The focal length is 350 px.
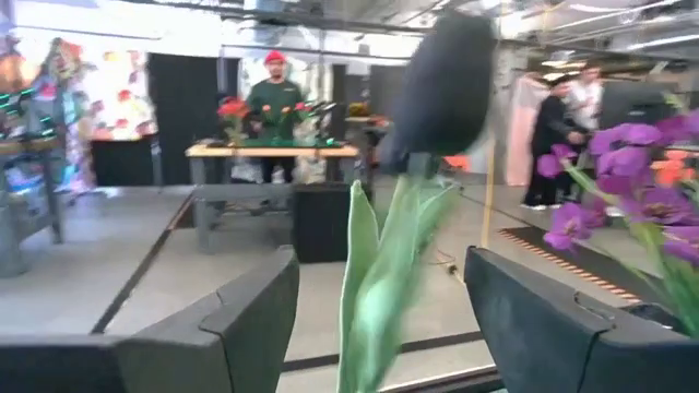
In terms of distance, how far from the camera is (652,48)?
4.32 m

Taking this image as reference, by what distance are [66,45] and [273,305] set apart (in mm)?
5199

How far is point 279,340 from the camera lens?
0.09m

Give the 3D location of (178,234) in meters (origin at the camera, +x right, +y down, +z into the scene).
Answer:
(-1.550, 0.306, 3.134)

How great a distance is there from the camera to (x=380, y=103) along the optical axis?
3.09 metres

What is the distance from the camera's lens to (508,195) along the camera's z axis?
482.1 centimetres

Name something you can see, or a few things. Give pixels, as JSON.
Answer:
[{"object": "dark tulip-like bud", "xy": [443, 75]}]

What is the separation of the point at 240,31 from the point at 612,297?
184.52 inches

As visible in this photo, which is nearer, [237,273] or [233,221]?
[237,273]

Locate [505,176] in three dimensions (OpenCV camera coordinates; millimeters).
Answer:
(2251, -347, 5210)

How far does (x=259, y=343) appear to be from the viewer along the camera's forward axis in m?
0.07

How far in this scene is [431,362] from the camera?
1.67 meters

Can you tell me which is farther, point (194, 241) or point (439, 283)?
point (194, 241)

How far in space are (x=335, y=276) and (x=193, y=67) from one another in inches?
129.91

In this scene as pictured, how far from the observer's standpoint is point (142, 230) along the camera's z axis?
10.461ft

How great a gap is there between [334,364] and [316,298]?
59.0cm

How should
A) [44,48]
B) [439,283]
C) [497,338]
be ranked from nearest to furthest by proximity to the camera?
[497,338], [439,283], [44,48]

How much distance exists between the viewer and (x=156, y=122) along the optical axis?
4269mm
